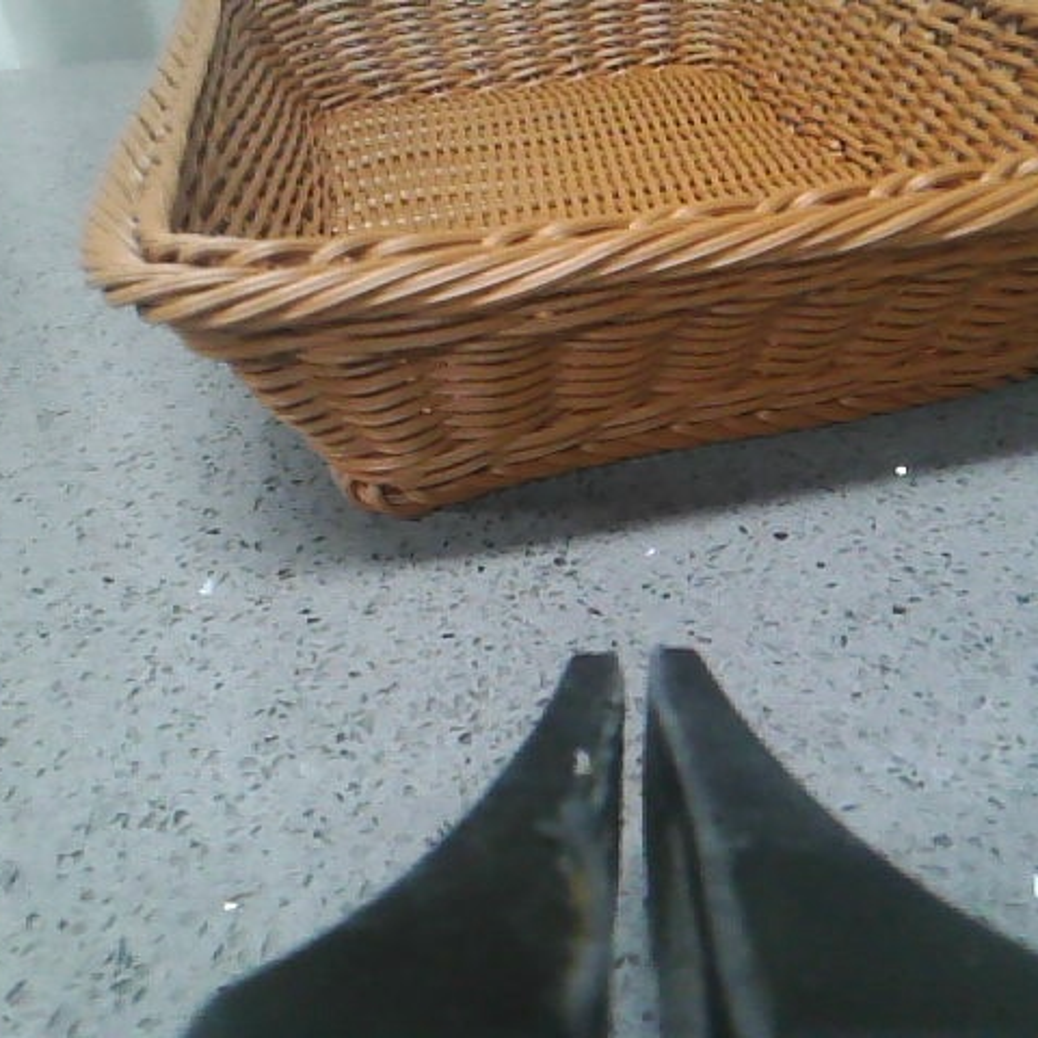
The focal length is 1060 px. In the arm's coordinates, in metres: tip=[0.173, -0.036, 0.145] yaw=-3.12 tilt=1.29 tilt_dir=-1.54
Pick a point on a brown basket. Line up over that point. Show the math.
Brown basket: at (502, 243)
Going straight down, the gripper lands at: (621, 971)
Gap right in the picture ≈ -0.019 m
Gap up in the picture ≈ 0.088 m
Picture right, in the arm's axes = (cos(yaw), sin(yaw)) = (cos(-3.12), sin(-3.12)) = (-1.000, -0.022)
Picture up, in the arm's axes = (-sin(yaw), cos(yaw)) = (0.022, -1.000)
Move = gap right × picture right + gap up × picture up = -0.019 × (-1.000, -0.022) + 0.088 × (0.022, -1.000) = (0.021, -0.088) m
Goal = tip + move = (0.173, -0.036) + (0.021, -0.088) = (0.194, -0.124) m
Distance to move = √(0.021² + (-0.088)²) = 0.090 m
Lined up before moving (within 0.02 m)? 0.090 ≥ 0.02, so no
